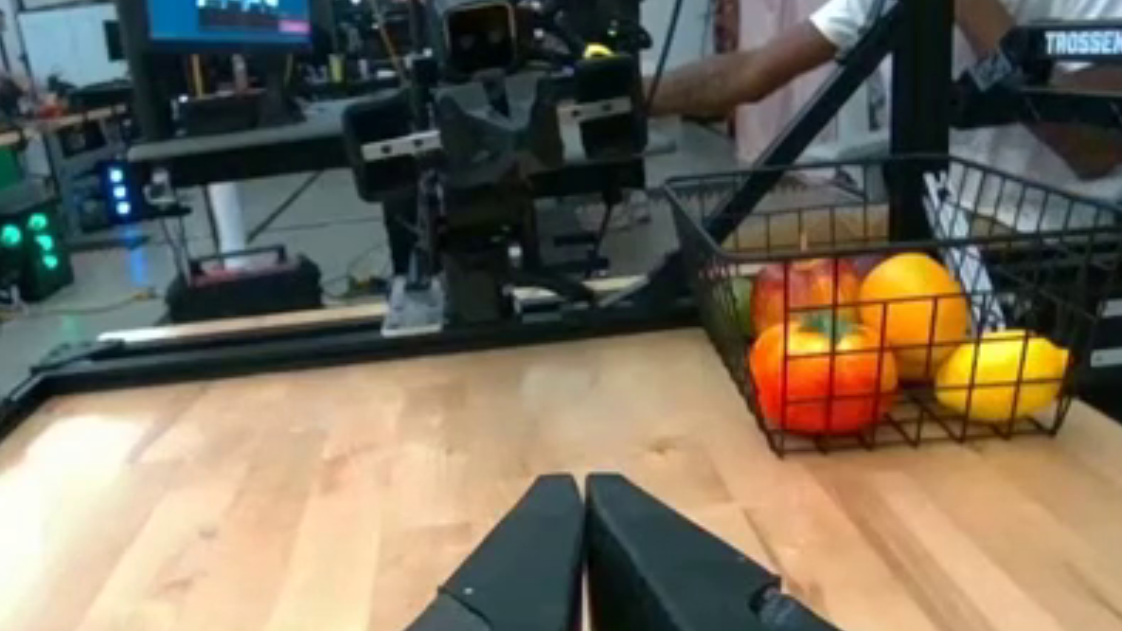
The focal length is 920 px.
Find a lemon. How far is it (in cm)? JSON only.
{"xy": [1001, 373], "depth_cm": 51.9}
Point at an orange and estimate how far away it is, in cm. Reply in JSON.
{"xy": [913, 302], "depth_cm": 53.7}
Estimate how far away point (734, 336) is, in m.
0.640
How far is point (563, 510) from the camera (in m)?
0.095
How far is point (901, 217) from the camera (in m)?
0.758
